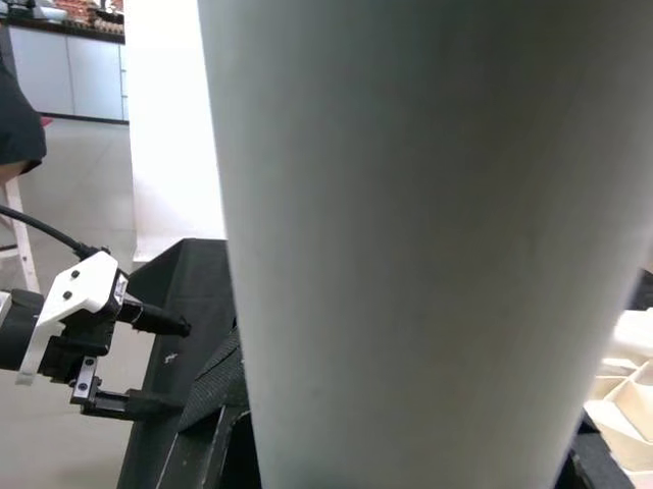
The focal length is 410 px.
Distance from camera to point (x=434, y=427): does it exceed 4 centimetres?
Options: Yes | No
Yes

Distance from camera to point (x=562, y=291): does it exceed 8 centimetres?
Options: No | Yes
No

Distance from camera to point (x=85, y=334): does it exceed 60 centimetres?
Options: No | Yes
No

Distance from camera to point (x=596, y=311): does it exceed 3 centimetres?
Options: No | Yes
Yes

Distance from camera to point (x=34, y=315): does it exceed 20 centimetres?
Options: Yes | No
Yes

